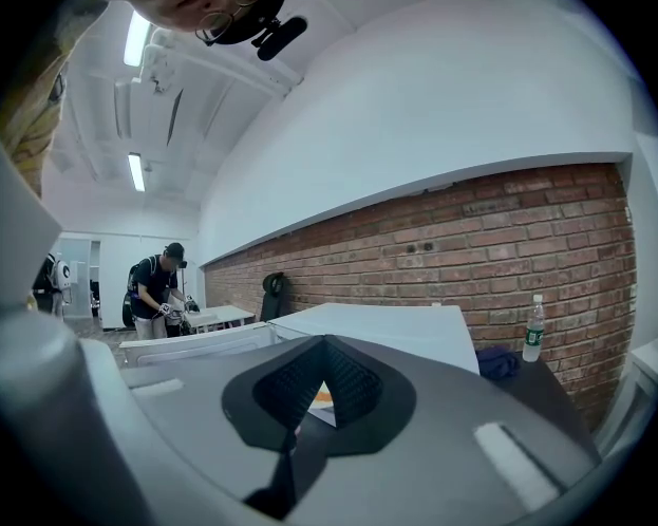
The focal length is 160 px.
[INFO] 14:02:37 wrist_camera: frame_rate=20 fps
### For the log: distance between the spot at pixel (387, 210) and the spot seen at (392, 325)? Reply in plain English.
My estimate is 554 millimetres.

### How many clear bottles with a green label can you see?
One

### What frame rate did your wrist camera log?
The wrist camera logged a frame rate of 20 fps.

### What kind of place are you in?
An indoor room or workspace

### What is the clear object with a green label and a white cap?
A plastic bottle

